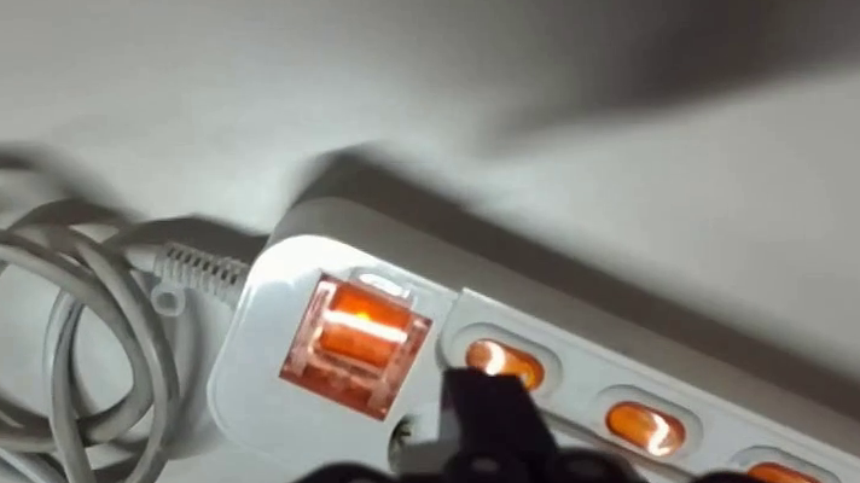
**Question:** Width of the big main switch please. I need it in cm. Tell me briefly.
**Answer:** Maybe 3.2 cm.

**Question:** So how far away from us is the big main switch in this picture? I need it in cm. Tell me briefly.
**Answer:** Approximately 24.1 cm.

